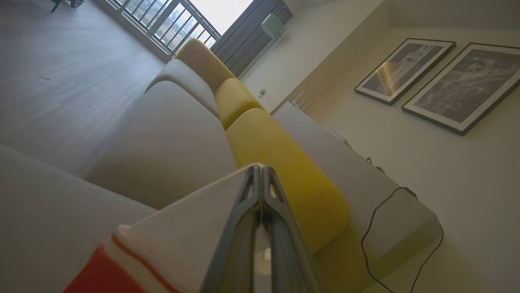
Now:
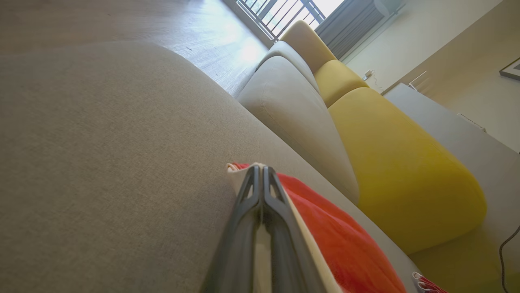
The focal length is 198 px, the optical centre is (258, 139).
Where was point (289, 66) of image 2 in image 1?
[177, 94]
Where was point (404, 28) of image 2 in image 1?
[286, 50]
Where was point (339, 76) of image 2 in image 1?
[236, 96]
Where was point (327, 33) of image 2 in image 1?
[224, 50]
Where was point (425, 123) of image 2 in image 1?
[305, 137]
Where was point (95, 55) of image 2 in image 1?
out of view
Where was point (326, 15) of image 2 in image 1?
[220, 33]
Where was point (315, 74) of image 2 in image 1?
[215, 92]
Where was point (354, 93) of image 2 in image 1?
[248, 114]
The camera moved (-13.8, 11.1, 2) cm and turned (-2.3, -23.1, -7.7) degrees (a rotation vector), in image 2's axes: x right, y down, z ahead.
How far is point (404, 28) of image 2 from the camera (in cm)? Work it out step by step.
Match in image 1: (286, 50)
Lens distortion: too large to triangulate
Depth by eye ≈ 209.0 cm
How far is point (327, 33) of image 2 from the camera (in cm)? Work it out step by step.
Match in image 1: (224, 50)
Lens distortion: small
Without the rotation = (224, 50) rotated by (2.3, 23.1, 7.7) degrees = (319, 39)
Shift in x = 319 − 327 = -8 px, too small to triangulate
Depth by eye ≈ 306.2 cm
